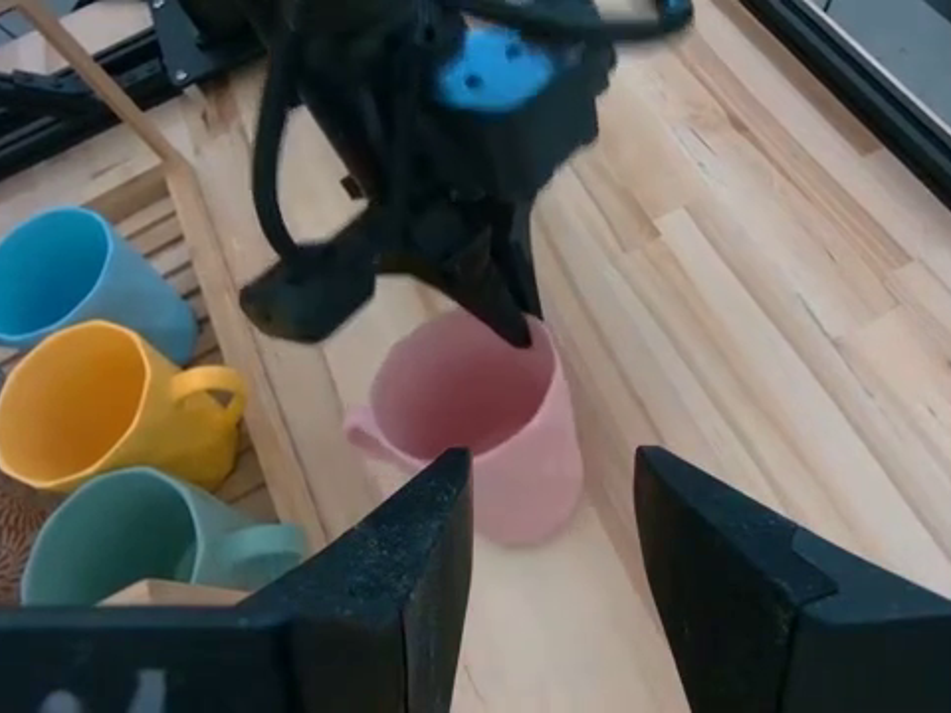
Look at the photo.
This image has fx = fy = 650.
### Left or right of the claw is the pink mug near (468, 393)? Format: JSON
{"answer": "left"}

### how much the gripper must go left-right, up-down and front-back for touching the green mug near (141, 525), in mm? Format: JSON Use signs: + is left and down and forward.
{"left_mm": 191, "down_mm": 134, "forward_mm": 175}

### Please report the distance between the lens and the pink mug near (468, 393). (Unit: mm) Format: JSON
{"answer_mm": 336}

